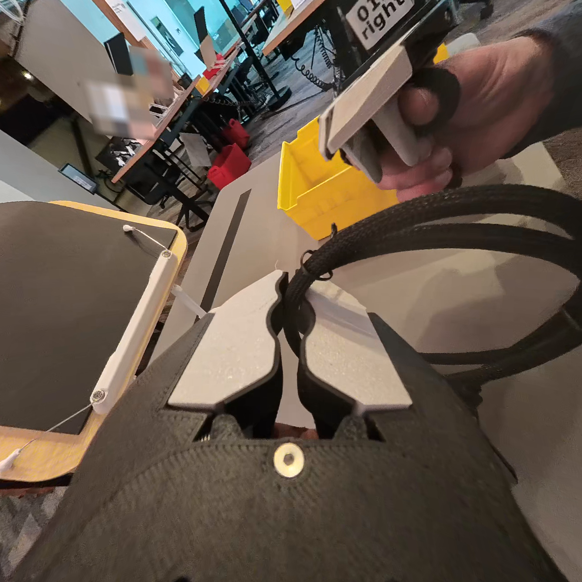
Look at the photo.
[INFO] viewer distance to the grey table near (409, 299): 30 cm
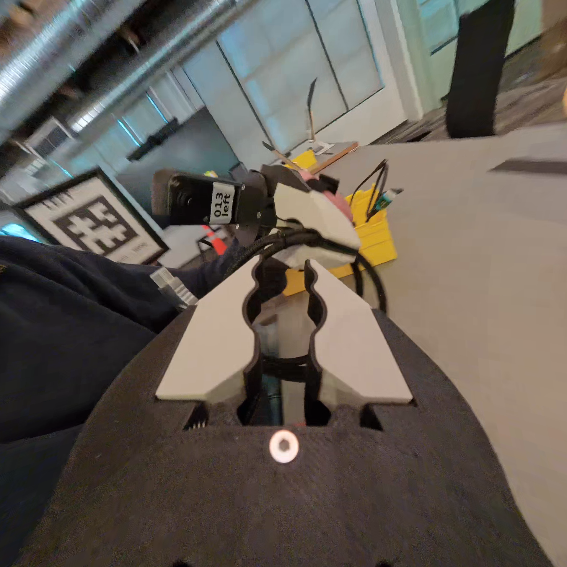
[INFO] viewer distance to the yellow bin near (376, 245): 46 cm
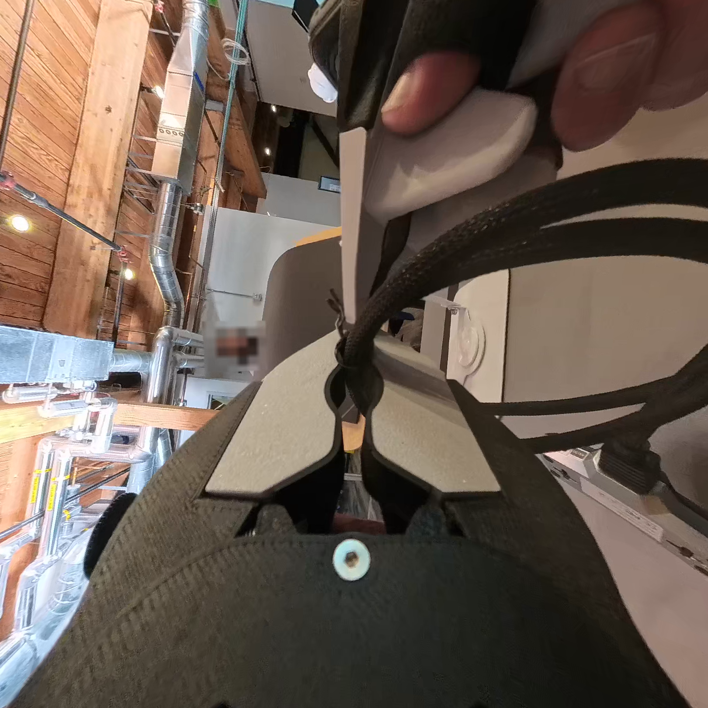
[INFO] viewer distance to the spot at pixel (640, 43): 7 cm
